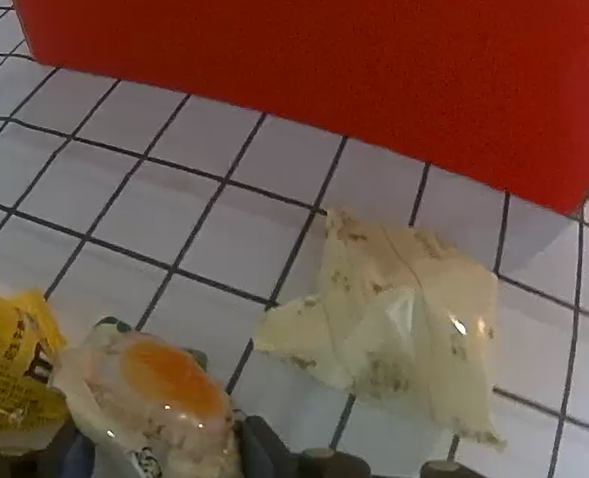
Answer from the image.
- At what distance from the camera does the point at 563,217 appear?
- approximately 9.2 in
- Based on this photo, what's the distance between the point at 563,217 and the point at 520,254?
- approximately 1.4 in
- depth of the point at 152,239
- approximately 8.3 in
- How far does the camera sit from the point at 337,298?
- approximately 6.5 in
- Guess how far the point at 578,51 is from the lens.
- approximately 6.6 in
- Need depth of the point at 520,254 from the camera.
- approximately 8.7 in
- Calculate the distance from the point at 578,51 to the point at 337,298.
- approximately 4.6 in
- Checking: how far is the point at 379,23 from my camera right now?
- approximately 7.6 in
